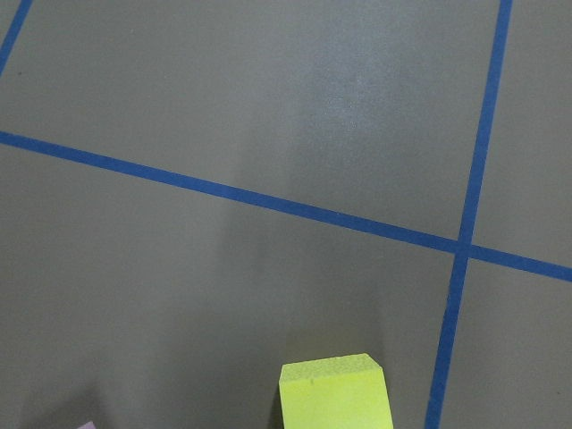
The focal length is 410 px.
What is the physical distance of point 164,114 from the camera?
32.8 cm

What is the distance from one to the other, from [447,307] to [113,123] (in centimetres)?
29.0

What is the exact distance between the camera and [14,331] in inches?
11.83

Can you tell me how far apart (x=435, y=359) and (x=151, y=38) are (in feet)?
1.091

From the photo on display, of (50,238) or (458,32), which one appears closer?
(50,238)

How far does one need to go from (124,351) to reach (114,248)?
7.5 centimetres

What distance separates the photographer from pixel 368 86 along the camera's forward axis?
328 mm

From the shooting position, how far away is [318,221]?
1.018 ft

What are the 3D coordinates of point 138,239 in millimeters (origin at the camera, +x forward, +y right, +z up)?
(311, -111, -20)

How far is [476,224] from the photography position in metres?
0.307

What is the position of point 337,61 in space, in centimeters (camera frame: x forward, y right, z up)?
(33.3, 4.1, 12.3)

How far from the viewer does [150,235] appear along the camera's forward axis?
0.311m

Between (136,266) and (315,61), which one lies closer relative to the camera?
(136,266)

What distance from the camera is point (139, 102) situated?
33.0 cm

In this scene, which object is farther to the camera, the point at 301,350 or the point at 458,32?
the point at 458,32

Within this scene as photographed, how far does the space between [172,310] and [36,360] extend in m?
0.104

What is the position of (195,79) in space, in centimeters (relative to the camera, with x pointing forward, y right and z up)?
(33.3, -7.3, 10.8)

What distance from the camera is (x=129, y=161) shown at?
32.2 cm

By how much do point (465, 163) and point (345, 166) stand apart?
0.091 m

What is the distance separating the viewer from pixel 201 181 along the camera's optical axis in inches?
12.51

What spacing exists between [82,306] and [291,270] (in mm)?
156
